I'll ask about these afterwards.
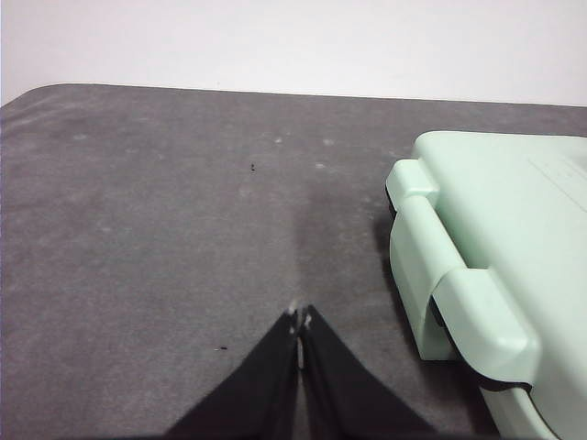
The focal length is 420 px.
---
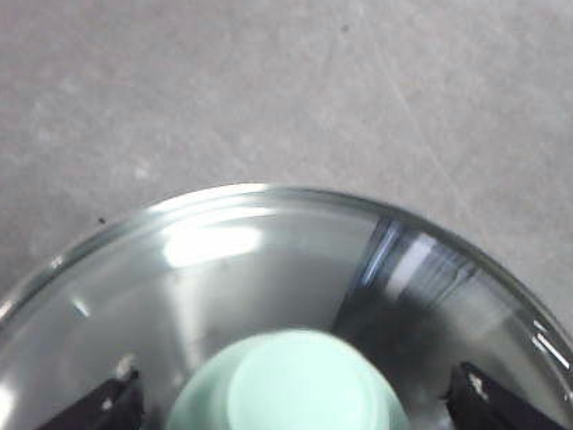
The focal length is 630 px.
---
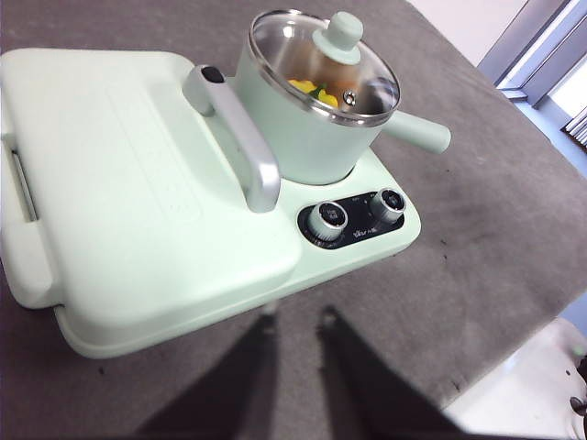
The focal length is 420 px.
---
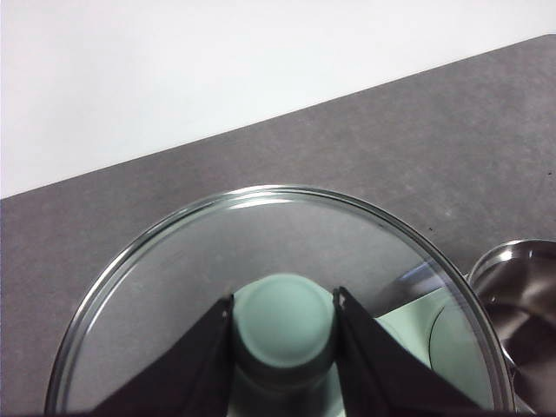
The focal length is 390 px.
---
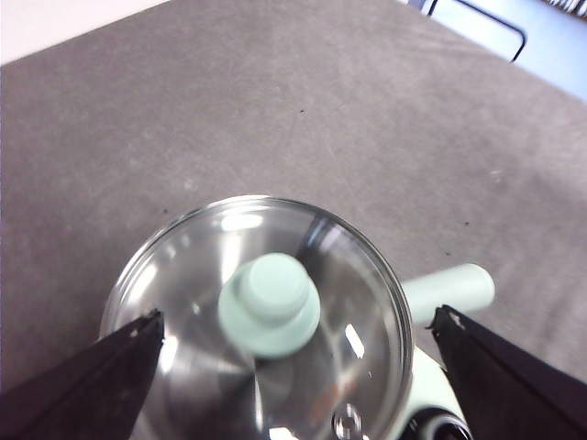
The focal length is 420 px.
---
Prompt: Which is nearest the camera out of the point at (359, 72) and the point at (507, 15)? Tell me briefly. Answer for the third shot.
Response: The point at (359, 72), by the look of it.

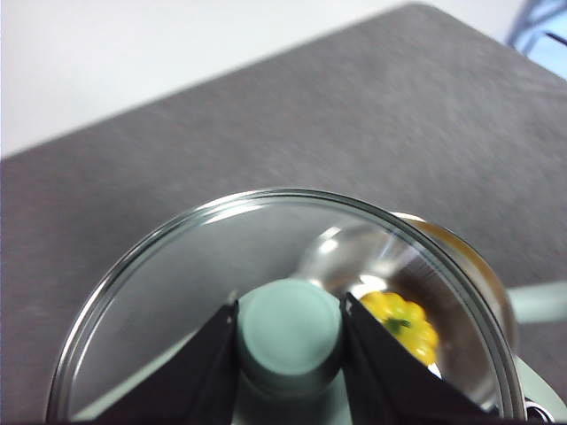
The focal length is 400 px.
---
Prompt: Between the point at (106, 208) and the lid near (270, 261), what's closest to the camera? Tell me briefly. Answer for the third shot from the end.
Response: The lid near (270, 261) is the nearer one.

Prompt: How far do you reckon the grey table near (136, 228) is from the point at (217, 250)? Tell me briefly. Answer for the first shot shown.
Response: Looks like 0.075 m.

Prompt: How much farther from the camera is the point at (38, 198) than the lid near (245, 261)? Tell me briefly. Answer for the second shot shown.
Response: Estimated 0.176 m.

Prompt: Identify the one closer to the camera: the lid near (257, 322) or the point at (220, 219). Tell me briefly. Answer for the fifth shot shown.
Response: It's the lid near (257, 322).

